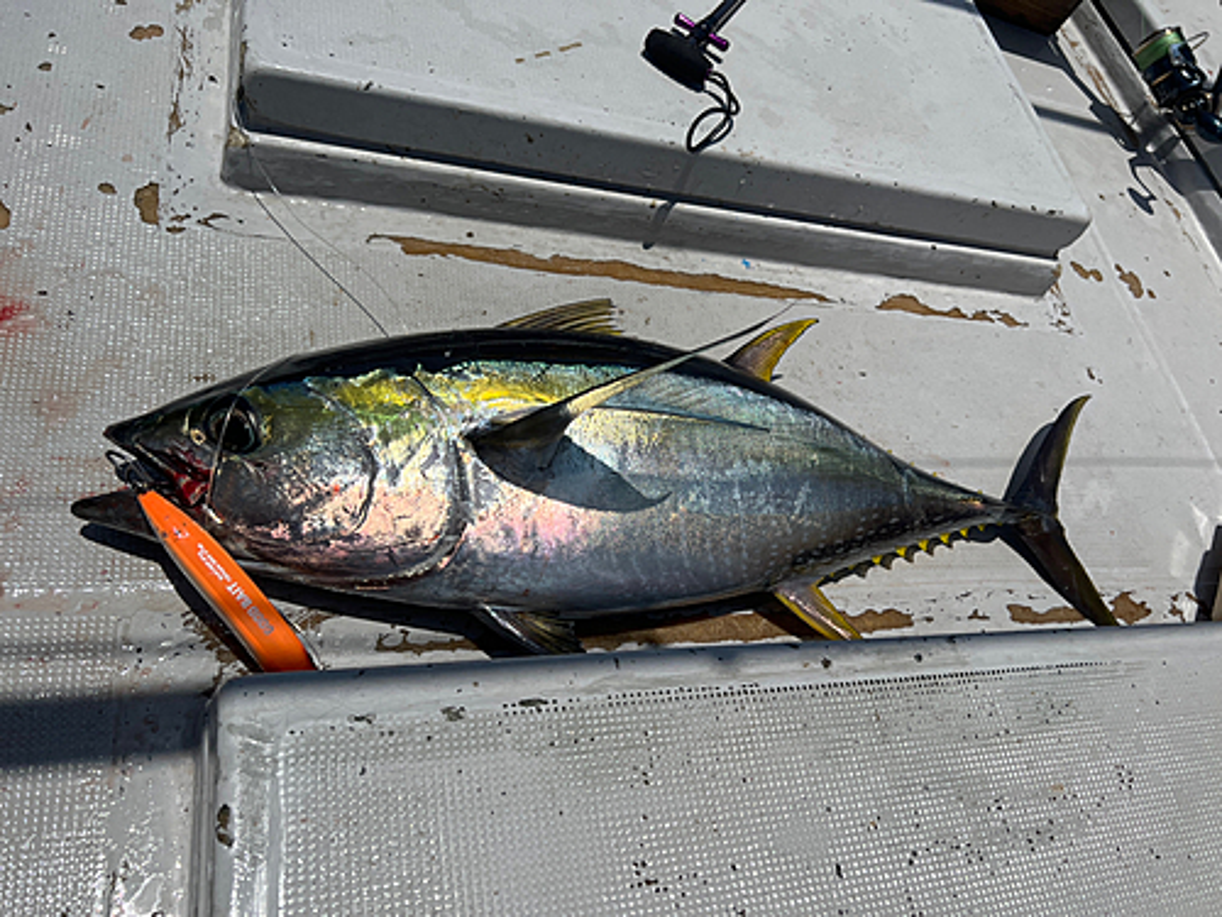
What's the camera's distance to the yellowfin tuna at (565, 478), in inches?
31.9
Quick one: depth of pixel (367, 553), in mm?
763
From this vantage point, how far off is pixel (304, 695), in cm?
67.2
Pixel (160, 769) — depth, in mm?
719
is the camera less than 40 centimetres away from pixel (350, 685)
no
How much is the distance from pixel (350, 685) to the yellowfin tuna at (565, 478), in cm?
26.5
